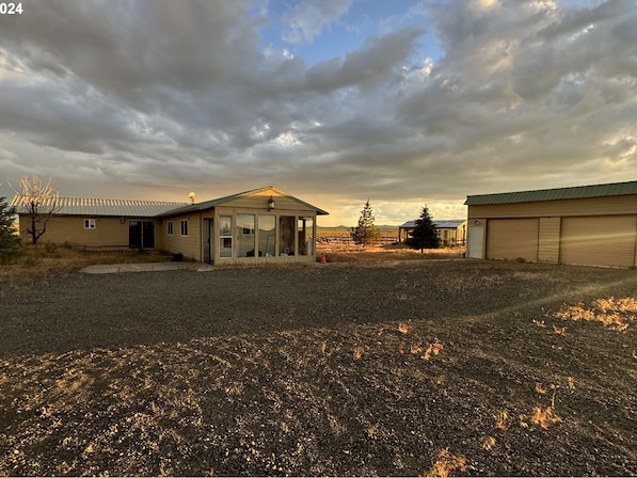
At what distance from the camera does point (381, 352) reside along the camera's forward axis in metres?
4.60

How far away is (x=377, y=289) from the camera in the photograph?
964 cm

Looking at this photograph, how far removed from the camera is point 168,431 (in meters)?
2.71

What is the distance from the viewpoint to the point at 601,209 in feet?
50.5

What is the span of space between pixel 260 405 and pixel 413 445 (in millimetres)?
1364

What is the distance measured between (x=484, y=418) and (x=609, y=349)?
3182 millimetres

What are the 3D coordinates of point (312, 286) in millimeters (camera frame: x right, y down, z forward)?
(-193, 1397, 10013)

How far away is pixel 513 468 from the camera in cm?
237

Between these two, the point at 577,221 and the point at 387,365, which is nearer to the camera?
the point at 387,365

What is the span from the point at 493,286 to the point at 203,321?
27.4 ft

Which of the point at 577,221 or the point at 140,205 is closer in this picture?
the point at 577,221

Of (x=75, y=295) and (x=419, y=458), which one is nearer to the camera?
(x=419, y=458)

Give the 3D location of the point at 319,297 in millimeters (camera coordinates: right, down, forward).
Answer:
(21, 1438, 8429)

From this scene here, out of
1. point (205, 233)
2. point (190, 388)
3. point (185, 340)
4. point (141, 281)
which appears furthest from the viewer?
point (205, 233)

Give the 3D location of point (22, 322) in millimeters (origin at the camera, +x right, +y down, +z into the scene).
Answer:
(-5035, 1430, 5785)

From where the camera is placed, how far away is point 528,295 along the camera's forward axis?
8.86 meters

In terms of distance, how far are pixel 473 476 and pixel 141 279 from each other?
1108 centimetres

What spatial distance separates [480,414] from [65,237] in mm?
26100

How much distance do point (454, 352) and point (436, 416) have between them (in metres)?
1.79

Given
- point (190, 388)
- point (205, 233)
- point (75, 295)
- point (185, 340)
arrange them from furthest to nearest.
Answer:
point (205, 233), point (75, 295), point (185, 340), point (190, 388)

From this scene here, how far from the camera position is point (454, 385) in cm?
361

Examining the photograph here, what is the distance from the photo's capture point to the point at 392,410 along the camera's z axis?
3104 millimetres

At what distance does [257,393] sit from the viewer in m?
3.39
